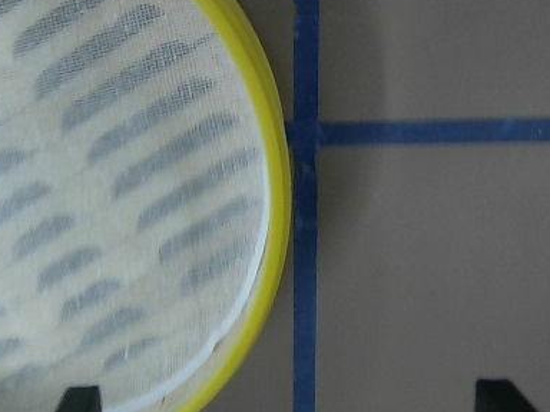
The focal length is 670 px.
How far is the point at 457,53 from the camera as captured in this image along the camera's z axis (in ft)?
0.87

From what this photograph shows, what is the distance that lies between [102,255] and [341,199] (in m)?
0.10

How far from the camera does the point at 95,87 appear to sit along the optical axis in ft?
0.79

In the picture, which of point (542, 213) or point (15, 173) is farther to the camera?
point (542, 213)

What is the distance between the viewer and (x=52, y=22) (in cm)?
23.1

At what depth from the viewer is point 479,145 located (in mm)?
277

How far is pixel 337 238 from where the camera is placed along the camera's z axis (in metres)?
0.29

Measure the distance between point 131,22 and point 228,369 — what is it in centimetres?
12.9

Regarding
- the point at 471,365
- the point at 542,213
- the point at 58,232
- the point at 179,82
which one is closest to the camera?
the point at 179,82

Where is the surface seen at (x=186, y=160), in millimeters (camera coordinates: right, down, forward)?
(-33, -17, 247)

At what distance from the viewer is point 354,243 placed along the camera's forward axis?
29.1 centimetres

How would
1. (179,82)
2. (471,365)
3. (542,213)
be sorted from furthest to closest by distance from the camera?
1. (471,365)
2. (542,213)
3. (179,82)

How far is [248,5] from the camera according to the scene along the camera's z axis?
0.844ft

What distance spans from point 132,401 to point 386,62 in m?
0.17

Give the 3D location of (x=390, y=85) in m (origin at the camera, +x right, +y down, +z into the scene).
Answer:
(0.046, -0.049, 0.269)

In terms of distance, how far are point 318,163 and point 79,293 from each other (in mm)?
111

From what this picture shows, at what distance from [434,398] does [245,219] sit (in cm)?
13.6

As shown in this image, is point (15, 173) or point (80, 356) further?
point (80, 356)

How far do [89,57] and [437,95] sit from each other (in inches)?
5.42

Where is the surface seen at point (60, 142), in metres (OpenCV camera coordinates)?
(-0.081, -0.024, 0.248)

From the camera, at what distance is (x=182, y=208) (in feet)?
0.83

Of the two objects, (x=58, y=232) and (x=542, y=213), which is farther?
(x=542, y=213)

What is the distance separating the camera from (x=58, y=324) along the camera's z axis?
0.27 metres
